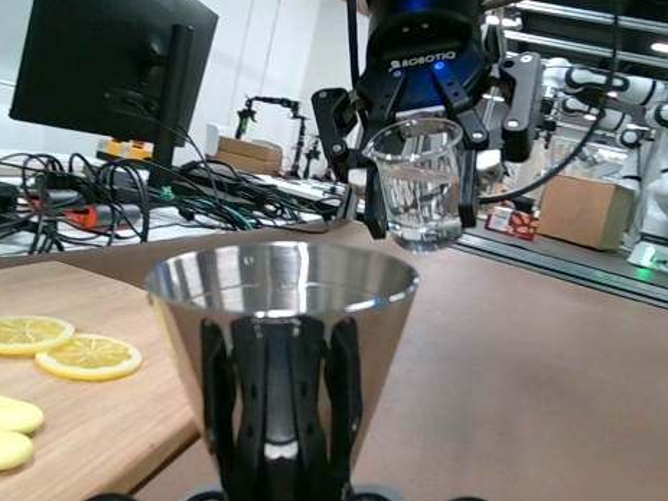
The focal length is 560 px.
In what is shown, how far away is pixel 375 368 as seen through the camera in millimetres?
97

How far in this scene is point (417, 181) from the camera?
0.994ft

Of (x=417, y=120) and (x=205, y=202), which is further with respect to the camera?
(x=205, y=202)

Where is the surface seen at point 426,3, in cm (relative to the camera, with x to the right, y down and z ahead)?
(5.2, -13.8, 31.0)

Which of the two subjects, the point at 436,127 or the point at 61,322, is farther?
the point at 61,322

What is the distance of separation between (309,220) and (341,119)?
102.8 cm

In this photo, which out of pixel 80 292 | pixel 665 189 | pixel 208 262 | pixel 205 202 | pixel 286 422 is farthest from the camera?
pixel 665 189

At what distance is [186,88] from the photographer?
1167 mm

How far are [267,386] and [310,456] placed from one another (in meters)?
0.016

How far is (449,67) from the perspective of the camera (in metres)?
0.321

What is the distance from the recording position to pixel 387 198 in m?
0.313

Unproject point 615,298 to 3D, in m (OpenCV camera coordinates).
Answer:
(0.640, 0.108, 1.260)

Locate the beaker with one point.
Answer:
(417, 181)

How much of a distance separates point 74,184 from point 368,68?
63.2cm

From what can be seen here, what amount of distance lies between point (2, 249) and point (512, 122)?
502 mm

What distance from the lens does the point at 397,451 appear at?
34.7 cm

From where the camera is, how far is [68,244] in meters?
0.652

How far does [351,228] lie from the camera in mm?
1344
